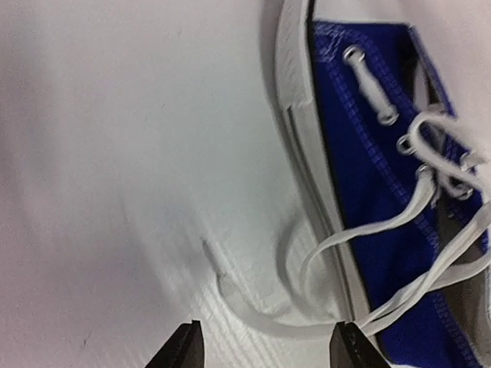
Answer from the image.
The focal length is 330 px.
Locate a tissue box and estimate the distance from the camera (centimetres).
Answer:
tissue box not visible
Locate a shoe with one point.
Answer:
[397, 184]
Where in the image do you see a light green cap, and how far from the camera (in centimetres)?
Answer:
not visible
